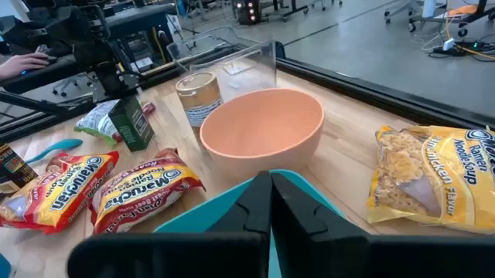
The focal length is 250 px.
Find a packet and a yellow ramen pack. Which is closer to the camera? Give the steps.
Packet: pixel (148, 186), depth ~ 27.6 cm
Yellow ramen pack: pixel (434, 184), depth ~ 21.9 cm
Depths: 21.9 < 27.6
Closer: yellow ramen pack
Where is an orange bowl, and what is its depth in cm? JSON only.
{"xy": [260, 133], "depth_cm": 36.9}
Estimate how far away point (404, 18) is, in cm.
348.5
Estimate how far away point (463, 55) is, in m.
2.332
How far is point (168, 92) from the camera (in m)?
0.644
